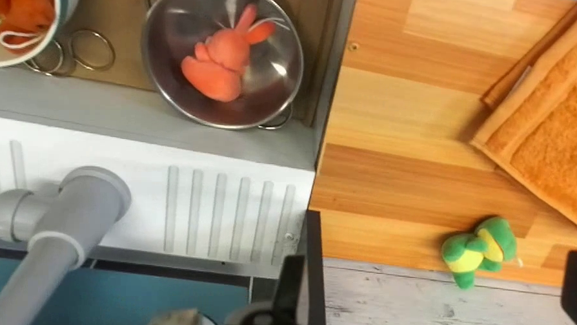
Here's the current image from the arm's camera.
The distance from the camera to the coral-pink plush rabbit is 38.2 centimetres.
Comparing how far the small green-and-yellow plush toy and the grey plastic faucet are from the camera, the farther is the small green-and-yellow plush toy.
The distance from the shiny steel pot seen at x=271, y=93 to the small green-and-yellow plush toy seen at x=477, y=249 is 21.8 centimetres.
